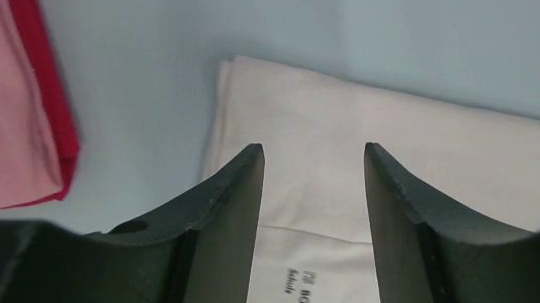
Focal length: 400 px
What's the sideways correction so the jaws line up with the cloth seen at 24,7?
Left by 15.7 cm.
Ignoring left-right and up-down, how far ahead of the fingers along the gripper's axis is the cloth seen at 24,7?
9.7 cm.
